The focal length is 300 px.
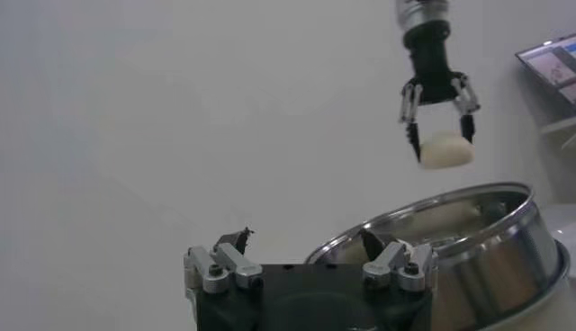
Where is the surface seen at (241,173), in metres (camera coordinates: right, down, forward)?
(-0.117, 0.015, 0.722)

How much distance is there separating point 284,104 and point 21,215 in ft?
2.12

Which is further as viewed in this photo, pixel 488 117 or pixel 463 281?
pixel 488 117

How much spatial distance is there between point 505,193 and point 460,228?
101 mm

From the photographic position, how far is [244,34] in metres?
0.77

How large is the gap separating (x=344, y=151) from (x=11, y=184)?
2.525 ft

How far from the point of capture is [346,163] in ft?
2.52

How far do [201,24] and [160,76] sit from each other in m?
0.17

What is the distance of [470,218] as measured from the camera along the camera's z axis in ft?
1.41

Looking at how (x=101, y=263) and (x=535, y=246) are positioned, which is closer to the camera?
(x=535, y=246)

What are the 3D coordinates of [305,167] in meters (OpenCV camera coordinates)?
(0.040, 0.002, 0.749)

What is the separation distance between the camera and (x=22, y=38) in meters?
0.68

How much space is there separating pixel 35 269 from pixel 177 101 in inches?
18.91

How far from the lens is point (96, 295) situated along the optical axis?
649mm

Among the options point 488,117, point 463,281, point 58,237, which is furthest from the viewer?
point 488,117

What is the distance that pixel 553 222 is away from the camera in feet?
2.49

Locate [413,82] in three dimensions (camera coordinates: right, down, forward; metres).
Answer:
(0.177, -0.120, 0.420)

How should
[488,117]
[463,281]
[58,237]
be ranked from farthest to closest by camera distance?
[488,117] → [58,237] → [463,281]

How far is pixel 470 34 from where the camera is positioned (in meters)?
0.92

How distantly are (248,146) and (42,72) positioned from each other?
1.652 ft

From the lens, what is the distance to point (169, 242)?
2.238ft

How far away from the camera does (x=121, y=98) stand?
70.0 cm

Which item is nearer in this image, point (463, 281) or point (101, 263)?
point (463, 281)
